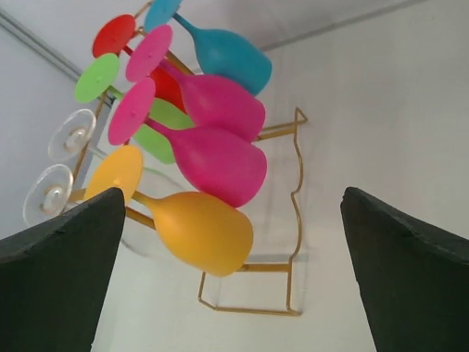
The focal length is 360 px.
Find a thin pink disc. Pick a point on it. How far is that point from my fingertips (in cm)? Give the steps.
Where the fingertips would meet: at (231, 192), depth: about 14.9 cm
Thin pink disc: at (152, 49), depth: about 39.6 cm
Forward = object depth - fingertip depth = 39.6 - 14.9 = 24.7 cm
Right of the fingertips: about -9.0 cm
Down from the fingertips: about -12.9 cm
Straight-line distance = sqrt(forward^2 + right^2 + down^2) = sqrt(24.7^2 + (-9.0)^2 + (-12.9)^2) = 29.3 cm
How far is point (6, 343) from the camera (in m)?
0.072
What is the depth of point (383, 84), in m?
0.625
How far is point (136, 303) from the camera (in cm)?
67.7
